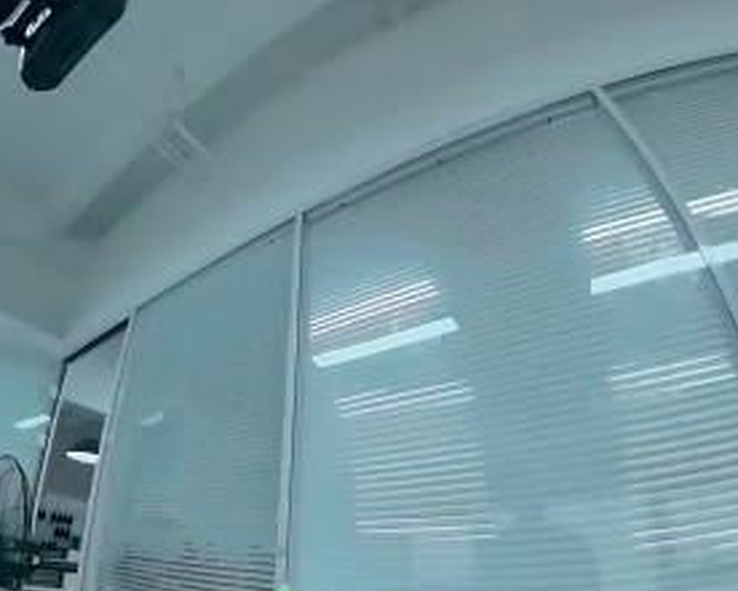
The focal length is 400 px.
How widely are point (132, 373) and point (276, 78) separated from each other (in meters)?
1.761

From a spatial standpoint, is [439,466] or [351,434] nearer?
[439,466]

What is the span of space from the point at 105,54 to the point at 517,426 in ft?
7.802

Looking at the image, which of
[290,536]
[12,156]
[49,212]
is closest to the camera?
[290,536]

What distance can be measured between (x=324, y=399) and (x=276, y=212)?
853mm

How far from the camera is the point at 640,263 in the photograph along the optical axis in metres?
0.890

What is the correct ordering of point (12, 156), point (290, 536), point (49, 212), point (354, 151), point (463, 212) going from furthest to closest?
1. point (49, 212)
2. point (12, 156)
3. point (354, 151)
4. point (463, 212)
5. point (290, 536)

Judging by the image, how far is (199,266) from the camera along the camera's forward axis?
1698mm

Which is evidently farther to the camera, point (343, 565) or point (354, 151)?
point (354, 151)

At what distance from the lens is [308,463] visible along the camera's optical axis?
968 millimetres

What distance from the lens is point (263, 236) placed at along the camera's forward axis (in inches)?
62.25

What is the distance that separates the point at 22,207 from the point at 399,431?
119.38 inches

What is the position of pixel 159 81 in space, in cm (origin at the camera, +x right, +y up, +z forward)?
(-103.3, 119.8, 195.0)

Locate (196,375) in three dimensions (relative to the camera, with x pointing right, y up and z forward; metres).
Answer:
(-0.613, -0.270, 1.338)

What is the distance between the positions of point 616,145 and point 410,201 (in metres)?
0.607

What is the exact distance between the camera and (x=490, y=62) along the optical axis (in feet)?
4.912

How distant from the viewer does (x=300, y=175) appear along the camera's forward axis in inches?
65.67

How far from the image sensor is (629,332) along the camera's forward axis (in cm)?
82.0

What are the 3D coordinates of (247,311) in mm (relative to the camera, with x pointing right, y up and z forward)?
(-422, -46, 1386)

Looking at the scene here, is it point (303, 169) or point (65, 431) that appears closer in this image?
point (303, 169)

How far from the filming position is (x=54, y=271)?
2.344 m

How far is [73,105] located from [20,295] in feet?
4.071

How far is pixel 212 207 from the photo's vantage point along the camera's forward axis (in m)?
1.923
